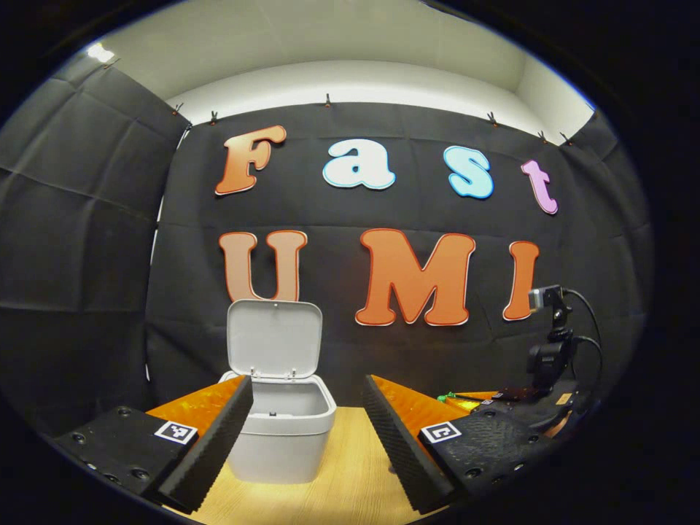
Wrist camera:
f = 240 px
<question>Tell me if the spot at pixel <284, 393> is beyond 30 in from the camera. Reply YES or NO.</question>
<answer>NO</answer>
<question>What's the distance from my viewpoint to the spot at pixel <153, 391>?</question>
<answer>roughly 22.8 in</answer>
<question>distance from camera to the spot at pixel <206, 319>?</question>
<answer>roughly 28.6 in</answer>
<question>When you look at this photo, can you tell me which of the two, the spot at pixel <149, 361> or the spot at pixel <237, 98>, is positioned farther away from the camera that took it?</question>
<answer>the spot at pixel <237, 98></answer>
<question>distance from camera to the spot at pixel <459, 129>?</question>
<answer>roughly 31.2 in</answer>
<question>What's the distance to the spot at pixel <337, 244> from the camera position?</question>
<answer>roughly 29.1 in</answer>
